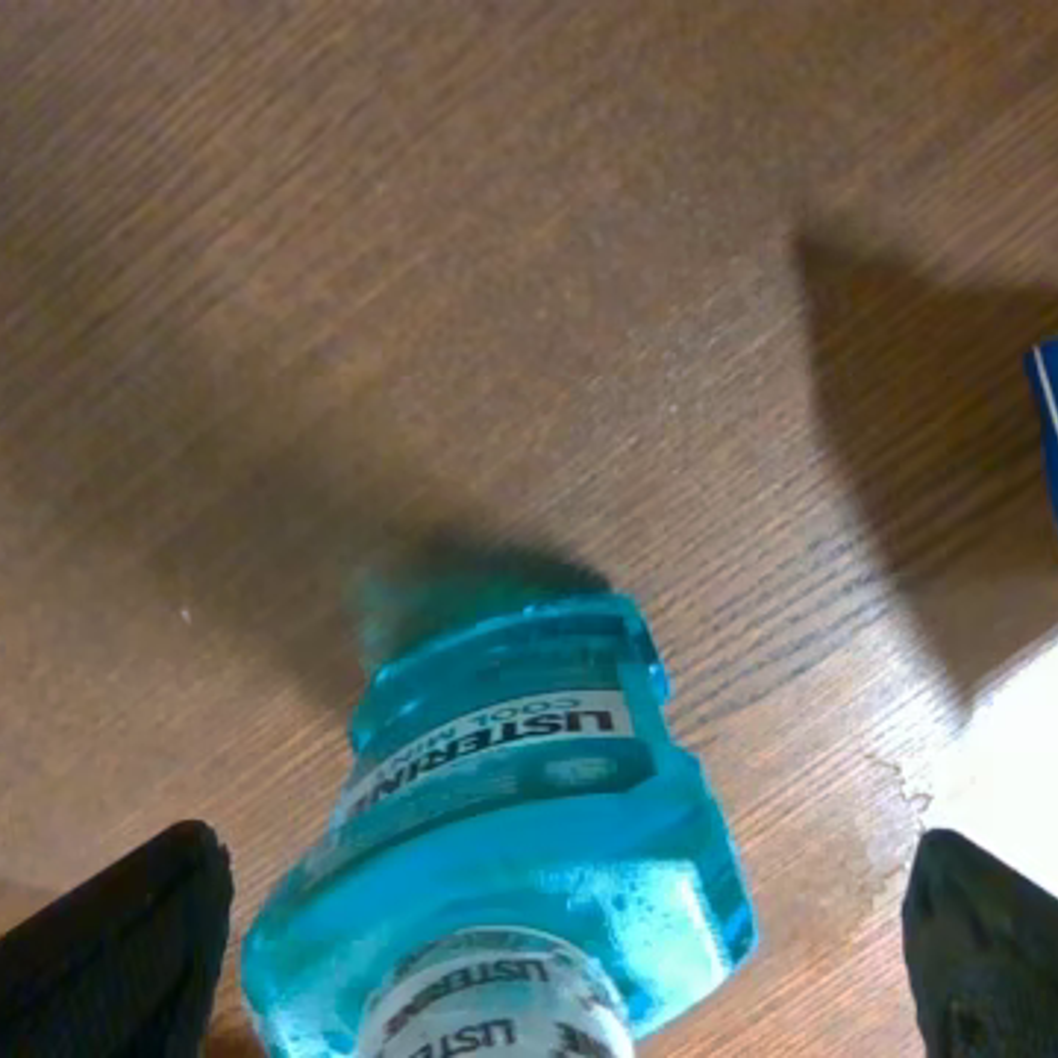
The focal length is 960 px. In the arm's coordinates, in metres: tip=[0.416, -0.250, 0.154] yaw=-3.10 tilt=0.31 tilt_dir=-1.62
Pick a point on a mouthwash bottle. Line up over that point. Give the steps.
Mouthwash bottle: at (506, 915)
Going straight down, the gripper lands at: (553, 749)
Error right in the picture ~ -0.006 m
Error up in the picture ~ -0.016 m
Picture right, in the arm's axes = (cos(yaw), sin(yaw)) = (cos(-3.10), sin(-3.10)) = (-0.999, -0.042)
Picture up, in the arm's axes = (-sin(yaw), cos(yaw)) = (0.042, -0.999)
Move = error right * picture right + error up * picture up = -0.006 * (-0.999, -0.042) + (-0.016) * (0.042, -0.999) = (0.005, 0.016) m
New position = tip + move = (0.416, -0.250) + (0.005, 0.016) = (0.421, -0.234) m
Length of the move = sqrt(0.005**2 + 0.016**2) = 0.017 m
Lined up before the move (within 0.02 m)? 0.017 < 0.02, so yes
